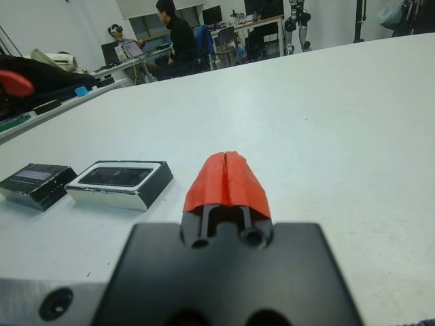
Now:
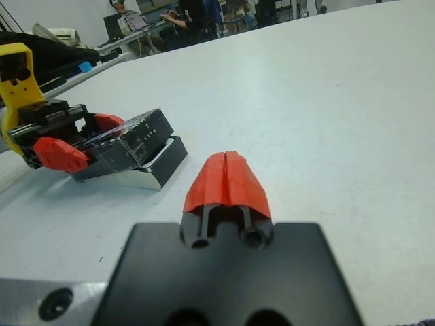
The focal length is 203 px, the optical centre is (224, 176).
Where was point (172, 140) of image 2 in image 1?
[159, 165]
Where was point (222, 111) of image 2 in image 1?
[208, 138]
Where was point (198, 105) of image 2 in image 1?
[186, 132]
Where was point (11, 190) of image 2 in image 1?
[2, 210]
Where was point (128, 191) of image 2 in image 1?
[117, 211]
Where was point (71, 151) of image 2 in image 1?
moved
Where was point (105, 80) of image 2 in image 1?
[100, 105]
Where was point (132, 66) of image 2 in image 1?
[127, 93]
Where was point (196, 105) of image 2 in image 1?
[184, 132]
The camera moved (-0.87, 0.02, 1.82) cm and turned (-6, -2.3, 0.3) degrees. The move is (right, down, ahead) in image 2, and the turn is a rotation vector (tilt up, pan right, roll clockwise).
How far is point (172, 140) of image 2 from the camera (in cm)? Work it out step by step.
In image 1: (159, 165)
Lens distortion: small
Corrected for the turn = (159, 165) rotated by (6, 2.3, -0.3) degrees = (167, 144)
Shift in x = 167 - 172 = -5 px, too small to triangulate
Estimated depth ~ 18.5 cm
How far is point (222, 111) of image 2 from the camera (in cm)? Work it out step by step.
In image 1: (208, 138)
Lens distortion: small
Corrected for the turn = (208, 138) rotated by (6, 2.3, -0.3) degrees = (216, 116)
Shift in x = 216 - 222 = -6 px, too small to triangulate
Estimated depth ~ 24.4 cm
